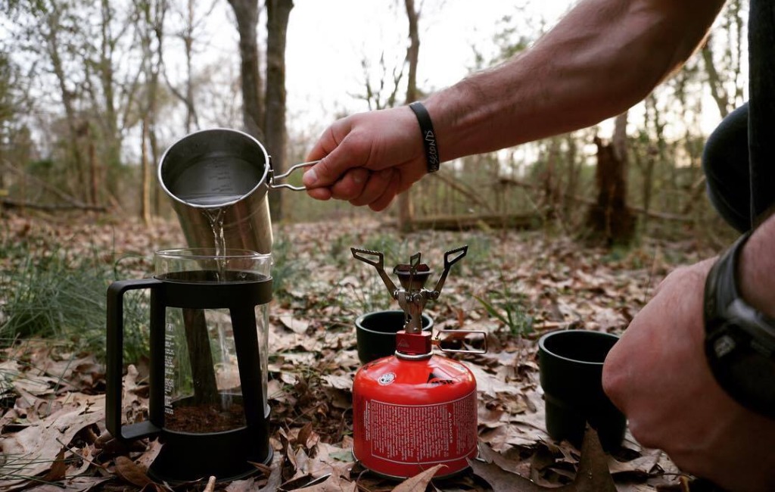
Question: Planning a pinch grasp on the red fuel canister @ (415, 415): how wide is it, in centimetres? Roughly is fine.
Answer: 10 cm

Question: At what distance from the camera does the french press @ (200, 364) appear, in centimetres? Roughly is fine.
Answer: 60 cm

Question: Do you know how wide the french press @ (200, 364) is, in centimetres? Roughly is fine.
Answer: 13 cm

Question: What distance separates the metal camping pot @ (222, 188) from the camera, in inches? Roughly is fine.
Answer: 28 in

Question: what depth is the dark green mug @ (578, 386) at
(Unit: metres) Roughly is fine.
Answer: 0.59 m

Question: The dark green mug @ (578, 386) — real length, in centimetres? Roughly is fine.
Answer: 11 cm

